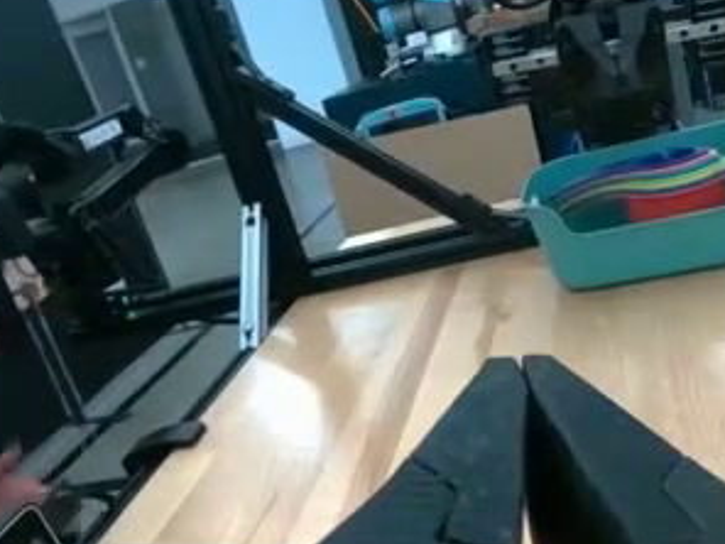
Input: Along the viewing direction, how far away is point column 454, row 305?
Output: ~658 mm
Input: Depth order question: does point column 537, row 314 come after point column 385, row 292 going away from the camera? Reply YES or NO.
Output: NO
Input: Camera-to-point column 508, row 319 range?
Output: ~596 mm
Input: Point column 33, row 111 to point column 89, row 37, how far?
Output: ~1731 mm
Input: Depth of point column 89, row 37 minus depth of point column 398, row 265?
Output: ~3632 mm
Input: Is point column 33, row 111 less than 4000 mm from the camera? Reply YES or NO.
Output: YES
